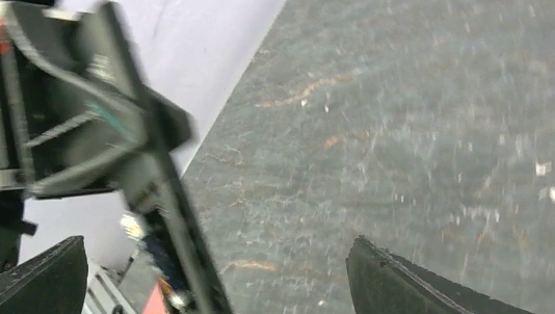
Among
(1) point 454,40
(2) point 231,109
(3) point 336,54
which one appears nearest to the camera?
(1) point 454,40

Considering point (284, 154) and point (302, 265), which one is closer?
point (302, 265)

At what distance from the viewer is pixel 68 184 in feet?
0.675

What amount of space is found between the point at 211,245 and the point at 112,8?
1.476 feet

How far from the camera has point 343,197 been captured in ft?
1.670

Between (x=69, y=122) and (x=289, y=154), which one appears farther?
(x=289, y=154)

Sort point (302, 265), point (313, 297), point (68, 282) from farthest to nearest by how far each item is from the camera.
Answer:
point (302, 265) > point (313, 297) > point (68, 282)

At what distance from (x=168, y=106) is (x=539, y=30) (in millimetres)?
413

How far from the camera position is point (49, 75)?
224mm

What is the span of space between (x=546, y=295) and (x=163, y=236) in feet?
0.987

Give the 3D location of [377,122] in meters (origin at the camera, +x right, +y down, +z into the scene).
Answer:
(0.112, -0.039, 0.536)

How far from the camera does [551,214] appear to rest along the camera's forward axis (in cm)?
37.2

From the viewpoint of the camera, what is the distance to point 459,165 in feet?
1.448

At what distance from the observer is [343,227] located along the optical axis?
1.600ft

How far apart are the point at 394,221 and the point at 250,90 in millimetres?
369

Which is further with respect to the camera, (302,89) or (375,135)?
(302,89)

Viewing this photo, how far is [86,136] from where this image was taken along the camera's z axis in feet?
0.657

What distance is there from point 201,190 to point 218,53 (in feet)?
0.937

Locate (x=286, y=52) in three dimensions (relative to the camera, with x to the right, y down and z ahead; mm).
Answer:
(11, -163, 730)

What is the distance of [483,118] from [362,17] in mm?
264

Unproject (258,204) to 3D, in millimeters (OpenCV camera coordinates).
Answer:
(-26, 63, 592)

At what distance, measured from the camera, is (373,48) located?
0.604 m

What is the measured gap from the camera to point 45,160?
0.212m
